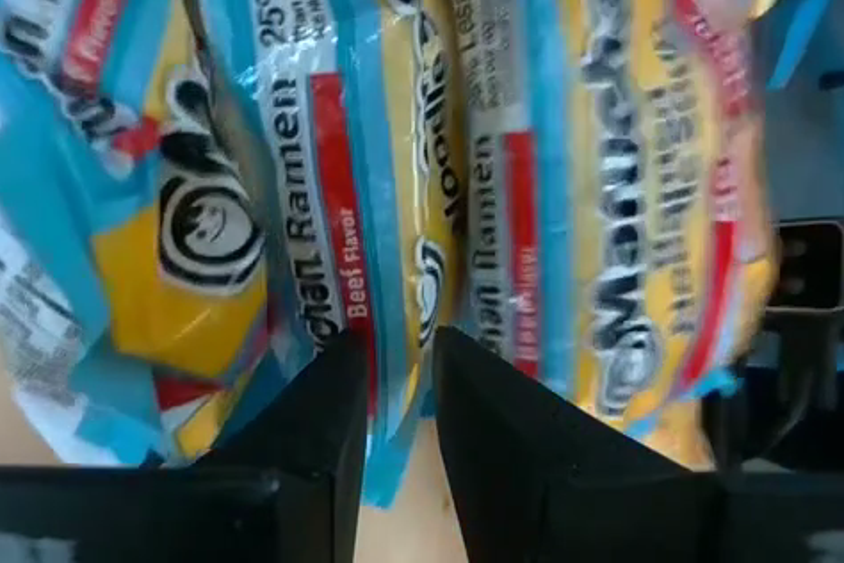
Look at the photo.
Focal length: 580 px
**Question:** My hand camera: how far up or down to the beef packet at pixel (x=214, y=227) from my aim?
[A] 3 centimetres up
[B] 3 centimetres down
**Answer:** [A]

**Question:** what sideways move puts the gripper in line with the beef packet at pixel (x=214, y=227)?
[A] 3 centimetres right
[B] 3 centimetres left
**Answer:** [B]

